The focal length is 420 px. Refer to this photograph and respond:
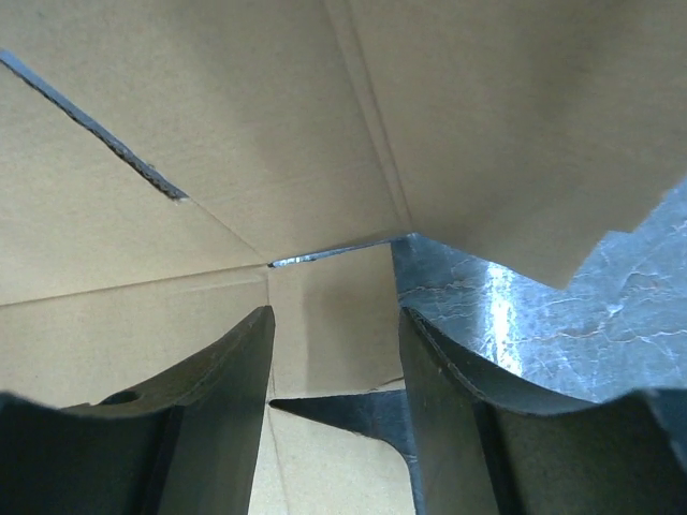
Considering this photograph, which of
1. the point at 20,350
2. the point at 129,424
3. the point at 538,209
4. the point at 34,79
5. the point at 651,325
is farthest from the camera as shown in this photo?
the point at 20,350

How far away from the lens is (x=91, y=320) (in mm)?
199

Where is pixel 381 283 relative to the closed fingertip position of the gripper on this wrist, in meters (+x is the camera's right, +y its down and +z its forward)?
(0.018, -0.011, 0.019)

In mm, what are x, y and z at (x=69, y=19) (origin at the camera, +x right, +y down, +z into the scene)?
(-47, -41, 71)

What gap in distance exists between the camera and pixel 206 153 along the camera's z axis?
0.347ft

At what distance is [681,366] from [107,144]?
202mm

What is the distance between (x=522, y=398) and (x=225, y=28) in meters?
0.082

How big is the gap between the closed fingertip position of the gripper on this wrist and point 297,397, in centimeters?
4.2

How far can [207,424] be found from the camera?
0.252ft

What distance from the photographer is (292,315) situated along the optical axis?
173 millimetres

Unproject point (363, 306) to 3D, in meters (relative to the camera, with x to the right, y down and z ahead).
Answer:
(0.009, 0.019, 0.168)

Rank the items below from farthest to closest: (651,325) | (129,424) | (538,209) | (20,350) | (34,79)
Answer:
(20,350), (651,325), (538,209), (34,79), (129,424)

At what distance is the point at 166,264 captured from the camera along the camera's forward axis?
173 millimetres

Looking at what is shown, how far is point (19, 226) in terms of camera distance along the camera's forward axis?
5.39 inches

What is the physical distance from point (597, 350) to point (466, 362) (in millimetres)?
98

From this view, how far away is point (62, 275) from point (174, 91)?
13.1cm

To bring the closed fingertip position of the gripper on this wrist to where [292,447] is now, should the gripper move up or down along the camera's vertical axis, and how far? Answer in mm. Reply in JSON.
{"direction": "down", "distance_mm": 56}

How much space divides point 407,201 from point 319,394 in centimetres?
8.4

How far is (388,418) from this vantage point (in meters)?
0.179

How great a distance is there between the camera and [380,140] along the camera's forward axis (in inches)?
4.07

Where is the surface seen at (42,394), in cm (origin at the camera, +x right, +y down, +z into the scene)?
(-14.6, 6.6, 20.3)

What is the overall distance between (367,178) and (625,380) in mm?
128

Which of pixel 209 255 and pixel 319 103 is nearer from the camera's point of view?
pixel 319 103

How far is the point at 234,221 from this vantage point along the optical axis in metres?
0.141

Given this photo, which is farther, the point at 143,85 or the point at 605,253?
the point at 605,253

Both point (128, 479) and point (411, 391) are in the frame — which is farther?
point (411, 391)

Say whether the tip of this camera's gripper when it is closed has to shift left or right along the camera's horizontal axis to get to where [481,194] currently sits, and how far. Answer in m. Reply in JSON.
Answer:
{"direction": "right", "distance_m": 0.041}
